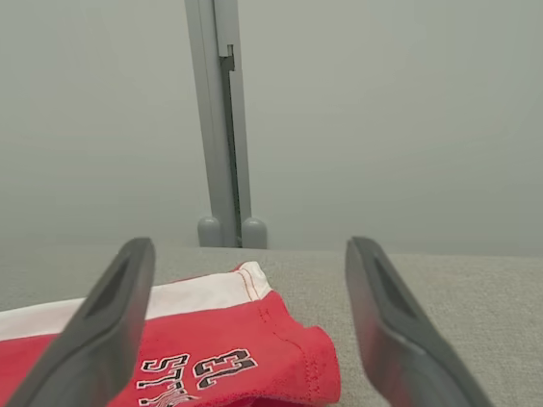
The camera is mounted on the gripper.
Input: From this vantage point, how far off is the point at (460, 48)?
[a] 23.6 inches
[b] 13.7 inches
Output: a
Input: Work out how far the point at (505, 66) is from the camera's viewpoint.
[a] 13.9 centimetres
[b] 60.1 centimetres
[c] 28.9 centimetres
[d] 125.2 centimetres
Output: b
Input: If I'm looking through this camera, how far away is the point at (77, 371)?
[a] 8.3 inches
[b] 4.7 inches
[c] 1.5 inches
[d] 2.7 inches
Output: d
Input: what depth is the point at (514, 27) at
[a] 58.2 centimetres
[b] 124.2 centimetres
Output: a
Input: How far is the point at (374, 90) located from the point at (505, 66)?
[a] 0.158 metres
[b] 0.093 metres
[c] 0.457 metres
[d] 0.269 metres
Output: a
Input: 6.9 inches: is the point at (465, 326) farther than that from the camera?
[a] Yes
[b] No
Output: a
